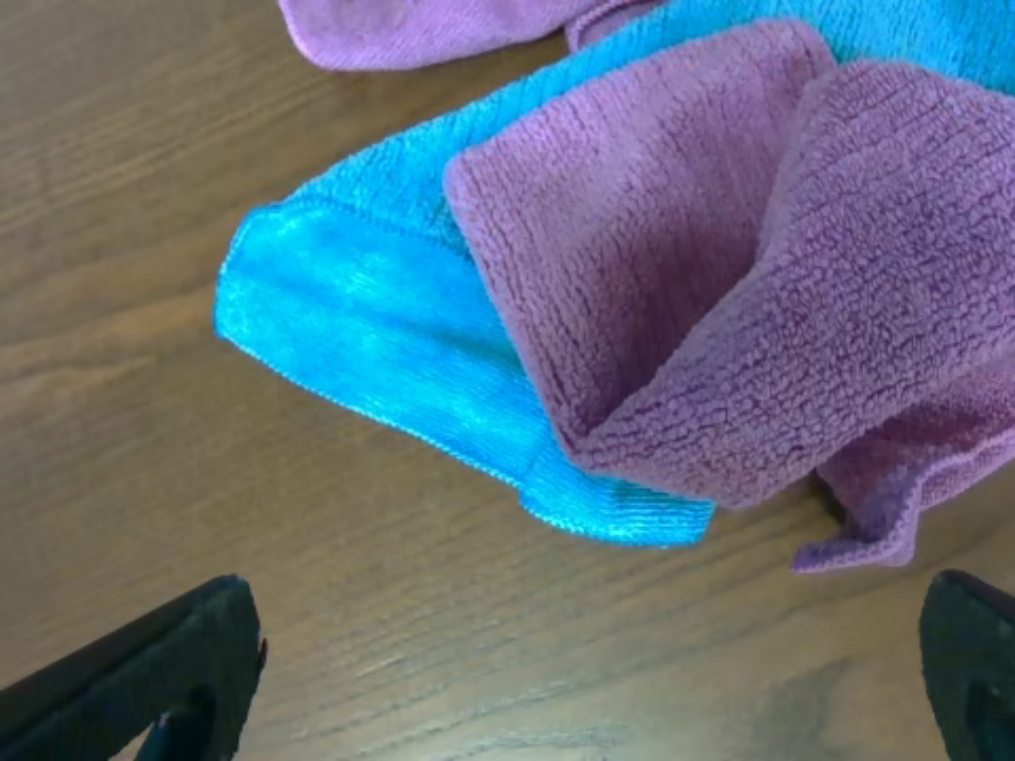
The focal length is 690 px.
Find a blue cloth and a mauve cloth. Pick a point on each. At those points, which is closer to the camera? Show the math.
Blue cloth: pixel (354, 305), depth ≈ 24.2 cm
Mauve cloth: pixel (832, 284), depth ≈ 14.4 cm
Comparison: 14.4 < 24.2
Closer: mauve cloth
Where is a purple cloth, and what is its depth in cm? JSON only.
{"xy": [358, 34], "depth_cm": 25.1}
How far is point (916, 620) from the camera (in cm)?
20.3
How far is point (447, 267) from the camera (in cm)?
23.7
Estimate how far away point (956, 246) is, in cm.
14.0
